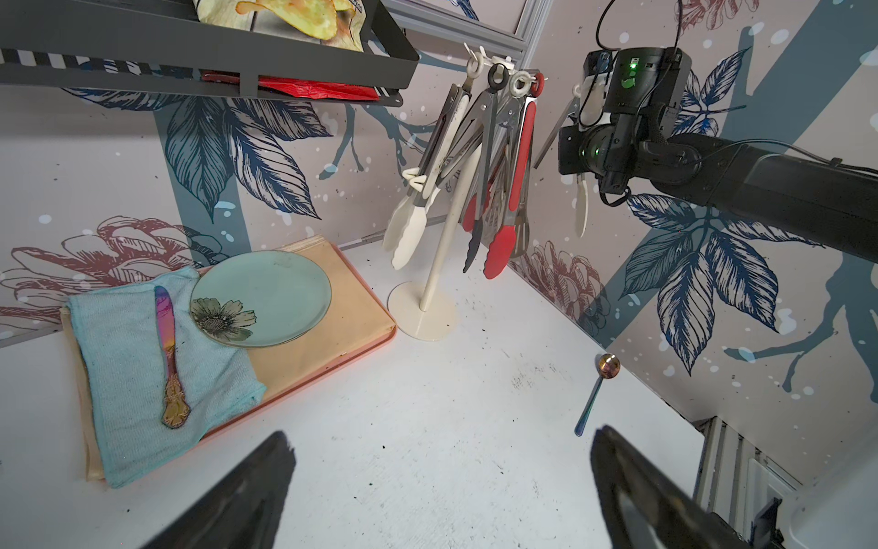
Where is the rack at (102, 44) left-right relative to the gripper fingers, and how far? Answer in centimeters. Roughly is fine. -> Looks like 23 centimeters left.
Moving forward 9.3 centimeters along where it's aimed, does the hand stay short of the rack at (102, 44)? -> yes
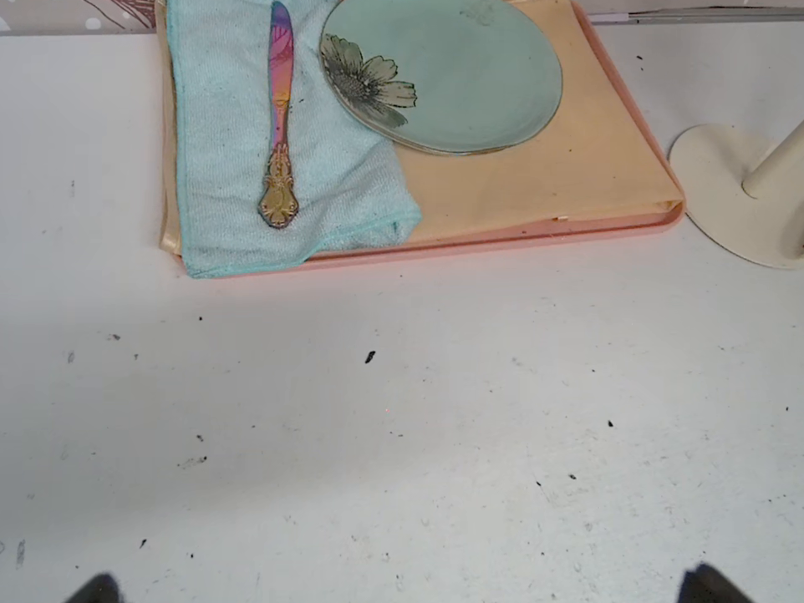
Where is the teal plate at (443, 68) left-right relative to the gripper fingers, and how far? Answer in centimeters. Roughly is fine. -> Looks like 4 centimeters right.
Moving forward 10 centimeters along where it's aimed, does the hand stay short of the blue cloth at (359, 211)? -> yes
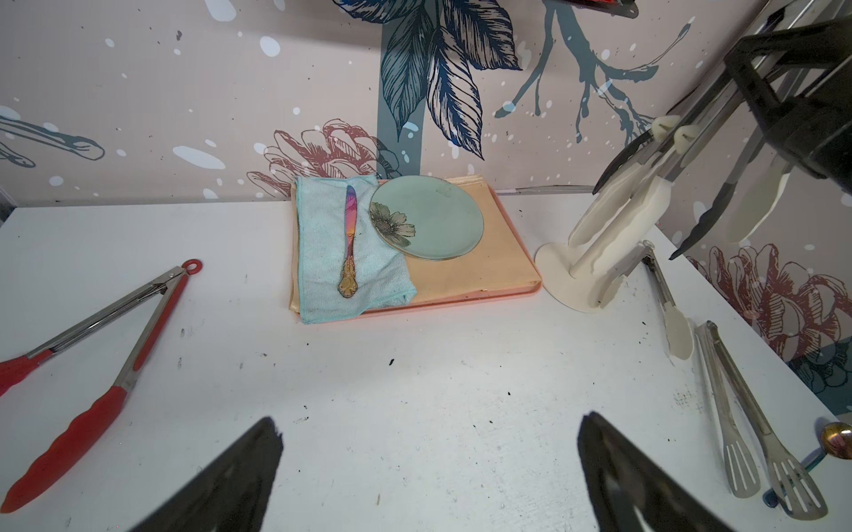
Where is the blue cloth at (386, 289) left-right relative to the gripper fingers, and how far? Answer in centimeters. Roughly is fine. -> Looks like 5 centimeters left.
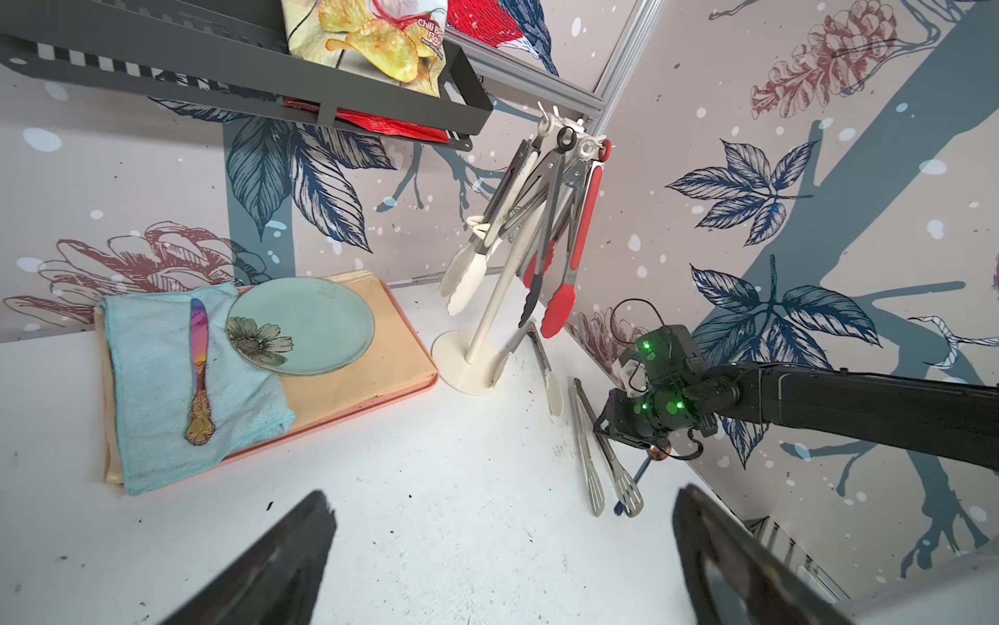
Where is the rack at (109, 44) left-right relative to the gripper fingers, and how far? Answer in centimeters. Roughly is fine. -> Looks like 26 centimeters left.
